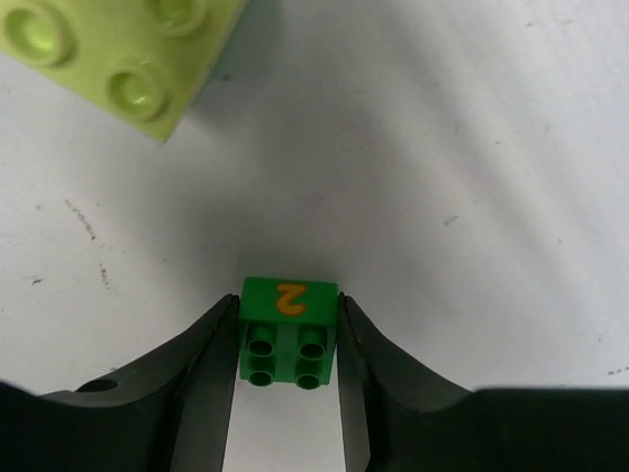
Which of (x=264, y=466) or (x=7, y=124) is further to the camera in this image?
(x=264, y=466)

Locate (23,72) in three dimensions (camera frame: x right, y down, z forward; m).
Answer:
(-0.074, -0.041, 0.110)

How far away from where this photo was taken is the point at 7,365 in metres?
0.186

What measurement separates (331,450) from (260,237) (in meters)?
0.138

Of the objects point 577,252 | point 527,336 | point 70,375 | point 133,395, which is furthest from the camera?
point 70,375

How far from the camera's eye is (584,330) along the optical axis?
16.1 centimetres

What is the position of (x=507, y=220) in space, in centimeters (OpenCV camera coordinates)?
(5.8, -0.5, 13.3)

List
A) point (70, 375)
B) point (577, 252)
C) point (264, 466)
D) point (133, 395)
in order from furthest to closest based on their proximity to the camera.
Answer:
1. point (264, 466)
2. point (70, 375)
3. point (577, 252)
4. point (133, 395)

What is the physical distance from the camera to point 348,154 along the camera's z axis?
0.122 metres

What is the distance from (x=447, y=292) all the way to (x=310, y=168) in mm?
67

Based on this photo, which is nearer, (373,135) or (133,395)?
(133,395)

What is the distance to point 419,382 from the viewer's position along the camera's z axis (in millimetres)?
74

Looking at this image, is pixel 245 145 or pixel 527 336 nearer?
pixel 245 145

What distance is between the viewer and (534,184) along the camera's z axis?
4.94 inches

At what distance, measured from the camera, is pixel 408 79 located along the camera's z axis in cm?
10.9

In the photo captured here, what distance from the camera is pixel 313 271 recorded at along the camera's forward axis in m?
0.147

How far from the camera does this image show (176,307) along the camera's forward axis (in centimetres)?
16.0

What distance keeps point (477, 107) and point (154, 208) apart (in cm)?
9.6

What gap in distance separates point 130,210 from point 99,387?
0.077m

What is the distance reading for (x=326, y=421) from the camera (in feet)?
0.669

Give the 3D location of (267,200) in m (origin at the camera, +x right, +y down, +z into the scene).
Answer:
(-0.014, -0.010, 0.131)

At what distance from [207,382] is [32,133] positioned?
0.086 m

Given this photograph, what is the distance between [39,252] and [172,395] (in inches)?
4.15
